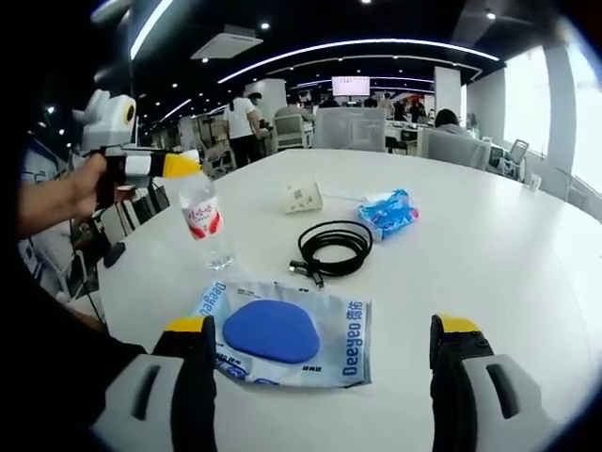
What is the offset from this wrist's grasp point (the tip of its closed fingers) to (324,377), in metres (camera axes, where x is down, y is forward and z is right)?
(0.087, 0.027, -0.006)

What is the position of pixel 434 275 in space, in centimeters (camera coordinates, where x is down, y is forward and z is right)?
(6.9, 26.0, 17.5)

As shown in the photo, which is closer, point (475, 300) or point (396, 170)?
point (475, 300)

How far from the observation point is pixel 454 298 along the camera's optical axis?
0.220m

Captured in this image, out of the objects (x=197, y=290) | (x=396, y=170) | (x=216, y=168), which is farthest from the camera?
(x=216, y=168)

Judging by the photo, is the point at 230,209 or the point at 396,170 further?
the point at 396,170

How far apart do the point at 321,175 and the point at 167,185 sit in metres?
1.940

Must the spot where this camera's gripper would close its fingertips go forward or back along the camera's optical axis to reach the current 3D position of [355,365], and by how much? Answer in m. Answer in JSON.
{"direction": "forward", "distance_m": 0.029}

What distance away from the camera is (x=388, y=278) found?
0.884 ft

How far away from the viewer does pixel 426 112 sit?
458.3 centimetres

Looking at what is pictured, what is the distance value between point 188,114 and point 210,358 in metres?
6.842

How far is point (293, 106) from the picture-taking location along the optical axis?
9.455 ft

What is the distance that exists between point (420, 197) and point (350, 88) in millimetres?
3526

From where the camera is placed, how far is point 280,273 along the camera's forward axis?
29.6 centimetres

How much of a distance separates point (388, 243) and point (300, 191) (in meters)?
0.208

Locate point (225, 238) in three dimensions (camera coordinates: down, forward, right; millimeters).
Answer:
(14, 288, -146)

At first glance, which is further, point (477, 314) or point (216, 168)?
point (216, 168)

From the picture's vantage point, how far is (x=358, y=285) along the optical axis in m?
0.264

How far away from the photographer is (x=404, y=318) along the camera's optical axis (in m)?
0.210

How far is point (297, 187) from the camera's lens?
0.420 metres

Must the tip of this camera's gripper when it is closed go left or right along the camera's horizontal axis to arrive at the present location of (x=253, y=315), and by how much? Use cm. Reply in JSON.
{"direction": "left", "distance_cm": 9.0}

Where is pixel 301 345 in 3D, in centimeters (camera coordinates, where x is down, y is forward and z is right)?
(12.2, 18.6, -1.8)

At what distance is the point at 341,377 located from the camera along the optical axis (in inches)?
5.93

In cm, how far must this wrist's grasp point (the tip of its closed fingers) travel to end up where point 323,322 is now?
9.8

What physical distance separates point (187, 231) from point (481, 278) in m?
0.633

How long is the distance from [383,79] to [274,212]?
656.3 centimetres

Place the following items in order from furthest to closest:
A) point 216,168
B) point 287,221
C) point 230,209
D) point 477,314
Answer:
point 216,168 → point 230,209 → point 287,221 → point 477,314
